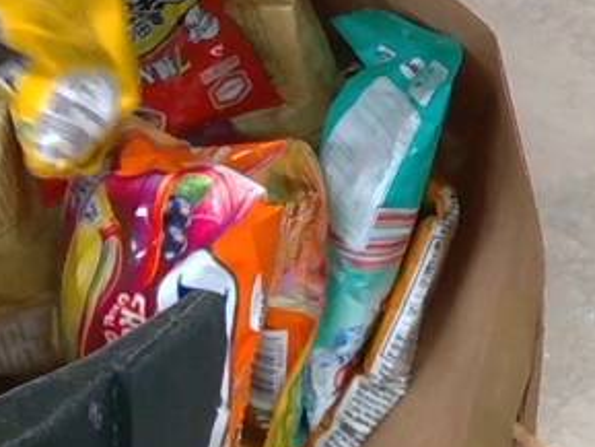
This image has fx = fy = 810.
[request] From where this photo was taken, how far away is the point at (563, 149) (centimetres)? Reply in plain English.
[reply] The z-distance from the camera to the point at (563, 149) is 48.7 centimetres.
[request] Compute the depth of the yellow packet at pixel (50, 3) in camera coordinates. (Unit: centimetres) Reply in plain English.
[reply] The z-distance from the camera to the yellow packet at pixel (50, 3) is 27.3 centimetres.
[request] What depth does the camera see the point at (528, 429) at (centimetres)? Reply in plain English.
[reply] The point at (528, 429) has a depth from the camera of 22.3 centimetres.
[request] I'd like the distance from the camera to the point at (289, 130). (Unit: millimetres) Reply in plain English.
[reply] The point at (289, 130) has a depth from the camera of 395 millimetres.
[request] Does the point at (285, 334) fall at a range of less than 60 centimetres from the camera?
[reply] Yep.
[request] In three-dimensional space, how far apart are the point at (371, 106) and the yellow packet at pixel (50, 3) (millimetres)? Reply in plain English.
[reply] From the point at (371, 106) to the yellow packet at pixel (50, 3) it is 126 millimetres.
